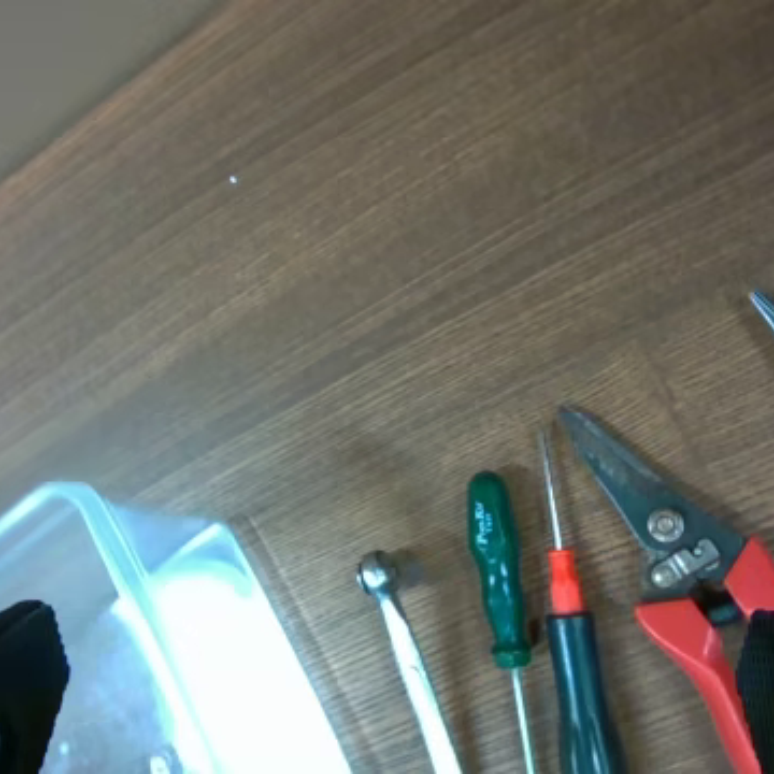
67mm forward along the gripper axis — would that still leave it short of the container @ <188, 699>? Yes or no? Yes.
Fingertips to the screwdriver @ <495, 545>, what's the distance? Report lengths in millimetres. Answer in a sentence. The straight-line distance between the gripper tips and the screwdriver @ <495, 545> is 178mm.
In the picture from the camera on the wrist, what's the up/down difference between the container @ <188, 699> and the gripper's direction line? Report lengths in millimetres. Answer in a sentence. Measured in the wrist cam image, the container @ <188, 699>'s vertical distance from the end effector's aim line is 195mm down.
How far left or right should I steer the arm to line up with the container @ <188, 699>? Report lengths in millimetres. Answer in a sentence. The lateral shift required before the jaws line up with the container @ <188, 699> is 99mm to the left.
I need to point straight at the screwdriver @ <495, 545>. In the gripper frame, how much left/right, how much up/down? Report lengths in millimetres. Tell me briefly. Shift 36mm to the right and 96mm down.
